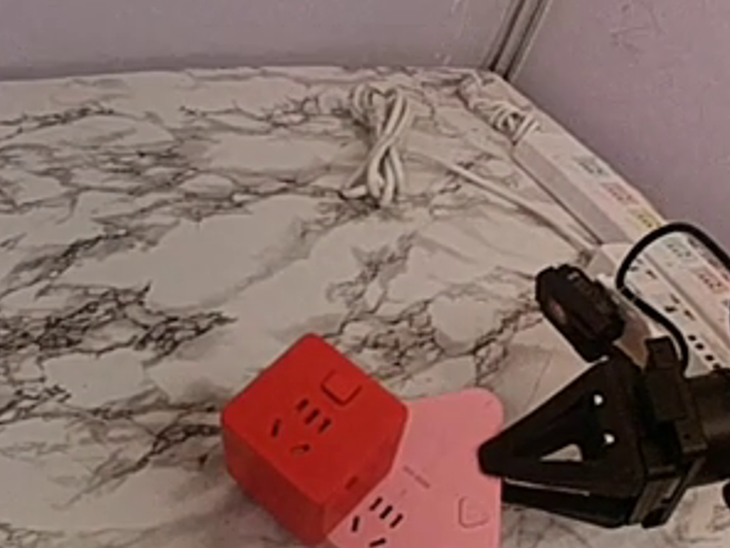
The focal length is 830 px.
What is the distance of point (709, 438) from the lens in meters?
0.38

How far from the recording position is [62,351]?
1.440 ft

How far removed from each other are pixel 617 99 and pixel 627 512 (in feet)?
2.15

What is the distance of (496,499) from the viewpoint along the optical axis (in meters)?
0.39

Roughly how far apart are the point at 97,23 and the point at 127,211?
0.755 feet

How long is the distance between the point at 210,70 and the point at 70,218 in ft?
0.95

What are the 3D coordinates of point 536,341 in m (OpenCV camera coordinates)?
(0.124, 0.047, 0.596)

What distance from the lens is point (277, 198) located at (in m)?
0.63

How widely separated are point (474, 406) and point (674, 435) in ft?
0.34

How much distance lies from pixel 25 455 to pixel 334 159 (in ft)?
1.31

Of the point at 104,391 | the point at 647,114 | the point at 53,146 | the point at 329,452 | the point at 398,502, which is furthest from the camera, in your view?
the point at 647,114

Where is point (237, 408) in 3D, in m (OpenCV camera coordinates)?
(-0.053, 0.056, 0.343)

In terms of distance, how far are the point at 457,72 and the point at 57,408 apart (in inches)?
27.59

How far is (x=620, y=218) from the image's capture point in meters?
0.75

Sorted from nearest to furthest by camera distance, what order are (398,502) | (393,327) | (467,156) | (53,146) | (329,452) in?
(329,452), (398,502), (393,327), (53,146), (467,156)

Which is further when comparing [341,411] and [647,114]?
[647,114]

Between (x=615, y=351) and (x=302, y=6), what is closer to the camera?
(x=615, y=351)

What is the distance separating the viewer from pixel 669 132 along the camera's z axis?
900 mm

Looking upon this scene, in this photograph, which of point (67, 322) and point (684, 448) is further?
point (67, 322)

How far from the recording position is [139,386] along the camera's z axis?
439 mm

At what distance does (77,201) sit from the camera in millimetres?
550

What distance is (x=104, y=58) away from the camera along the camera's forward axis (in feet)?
2.33

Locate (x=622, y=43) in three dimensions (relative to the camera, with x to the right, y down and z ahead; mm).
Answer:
(302, -274, 929)
